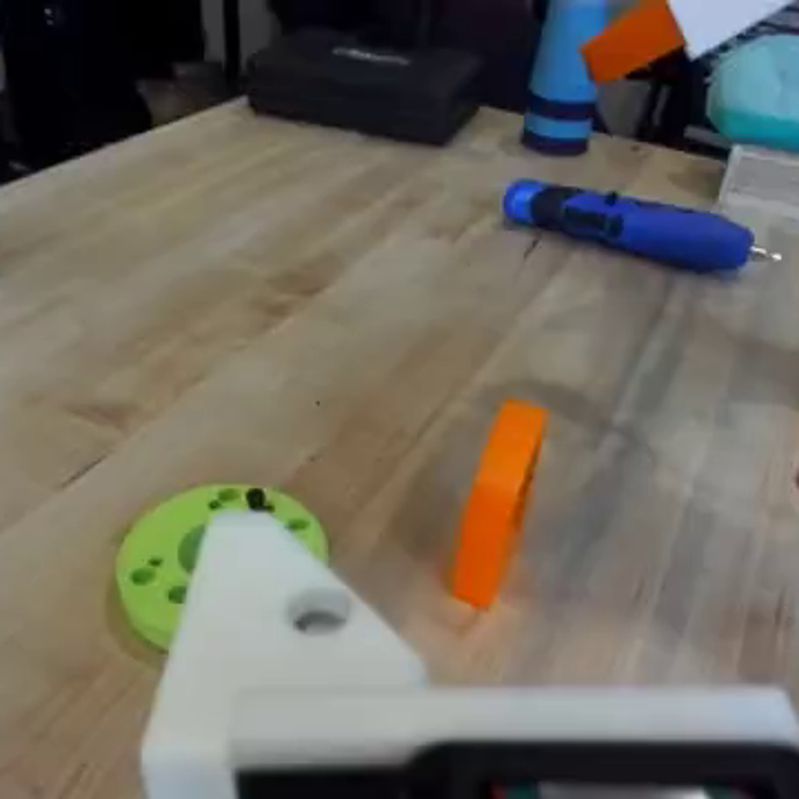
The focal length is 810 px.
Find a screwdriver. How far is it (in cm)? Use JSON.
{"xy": [693, 240], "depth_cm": 64.1}
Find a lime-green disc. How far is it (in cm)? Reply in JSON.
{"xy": [160, 547], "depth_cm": 35.1}
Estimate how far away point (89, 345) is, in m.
0.505
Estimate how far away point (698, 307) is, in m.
0.616
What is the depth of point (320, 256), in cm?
63.0
